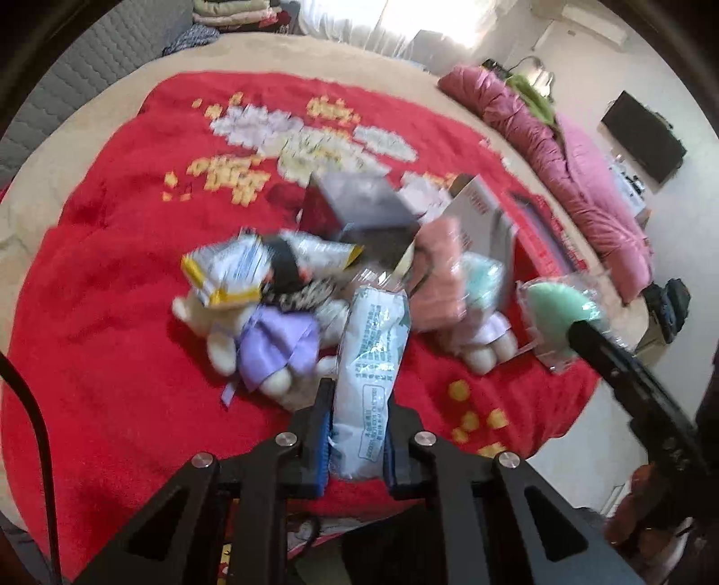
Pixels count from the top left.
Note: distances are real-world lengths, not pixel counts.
Point x=395, y=156 lies at a distance from point x=195, y=149 of about 29.3 cm.
The distance of point x=499, y=402 from point x=441, y=419 is about 7.2 cm.
From the lens, point x=224, y=368 is about 14.6 cm away.
The photo places point x=499, y=402 at a depth of 21.6 cm.
Comparing point x=395, y=156 with point x=195, y=149, the object at greater depth is point x=395, y=156.
Measured from the camera, the farther of point x=441, y=419 and point x=454, y=342 is point x=454, y=342.
Point x=414, y=223 appears at a camera distance of 21.1 cm.
